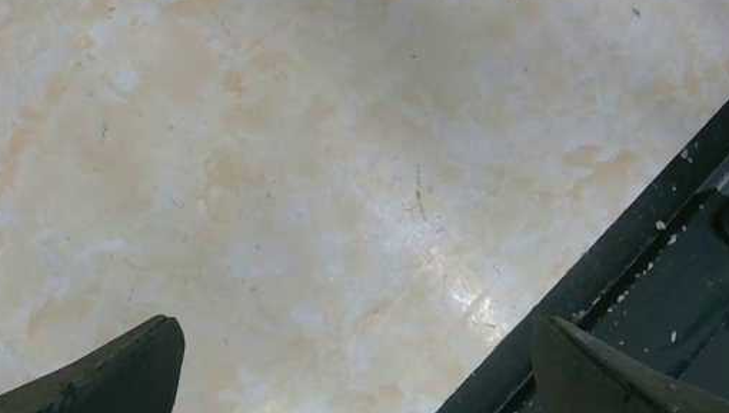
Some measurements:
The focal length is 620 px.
I need to know which is nearer the camera, the spot at (x=535, y=115) or the spot at (x=140, y=215).
(a) the spot at (x=535, y=115) (b) the spot at (x=140, y=215)
-> b
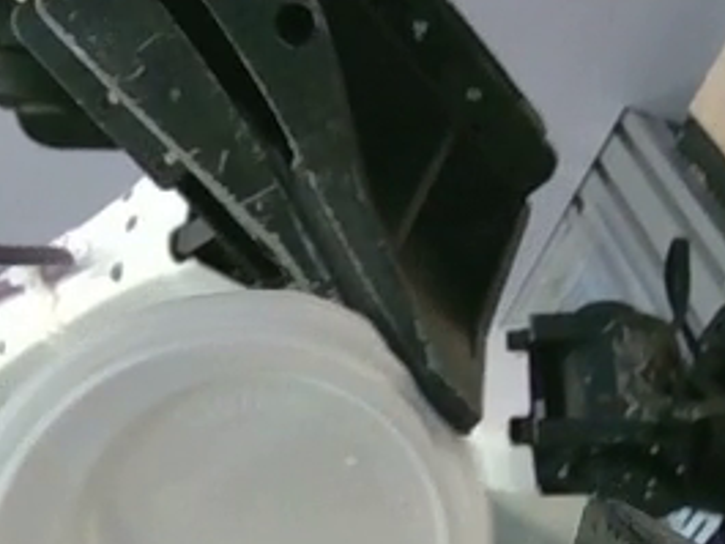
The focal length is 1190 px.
I need to know which is nearer the camera, the spot at (x=559, y=293) or the spot at (x=1, y=457).
(a) the spot at (x=559, y=293) (b) the spot at (x=1, y=457)
-> b
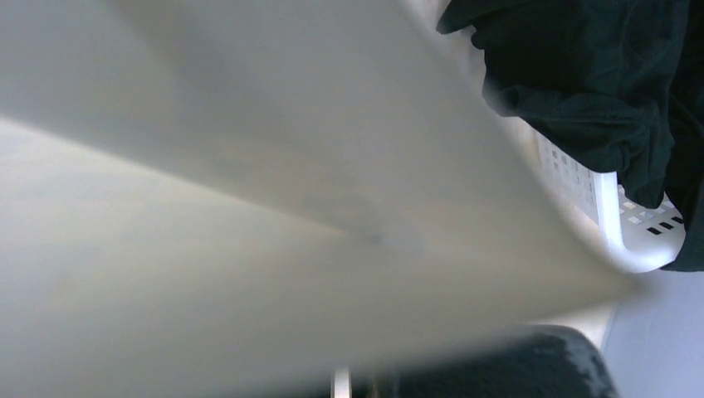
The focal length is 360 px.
I need to know which is nearer the camera, the spot at (x=481, y=98) or the spot at (x=659, y=178).
(a) the spot at (x=481, y=98) (b) the spot at (x=659, y=178)
-> b
